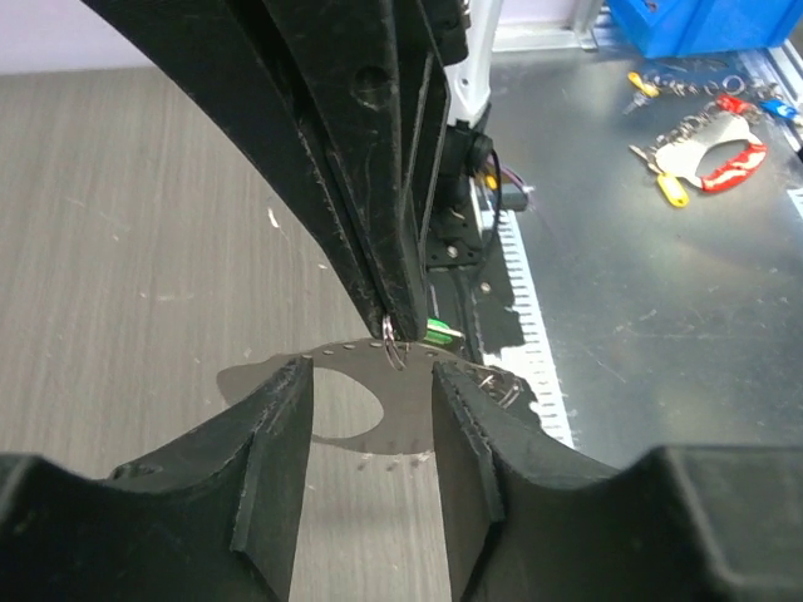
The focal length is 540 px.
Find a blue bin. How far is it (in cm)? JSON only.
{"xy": [676, 28], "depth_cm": 71.2}
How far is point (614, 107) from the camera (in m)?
0.717
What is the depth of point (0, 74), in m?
0.756
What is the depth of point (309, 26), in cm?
9.6
